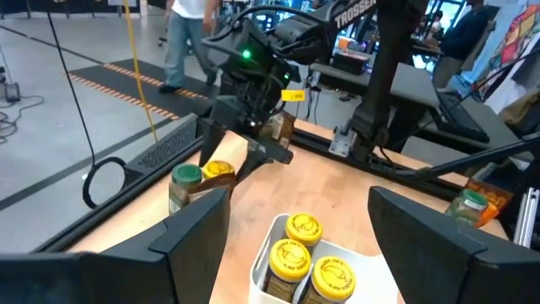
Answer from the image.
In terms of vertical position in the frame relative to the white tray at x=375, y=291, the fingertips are further up.
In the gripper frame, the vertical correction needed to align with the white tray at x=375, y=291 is 28.3 cm down.
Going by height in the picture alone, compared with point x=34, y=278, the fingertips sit higher.
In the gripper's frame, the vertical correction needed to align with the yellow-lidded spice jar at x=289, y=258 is 16.1 cm down.
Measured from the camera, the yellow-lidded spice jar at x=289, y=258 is 30.9 cm away.
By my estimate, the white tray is 41.5 cm from the camera.
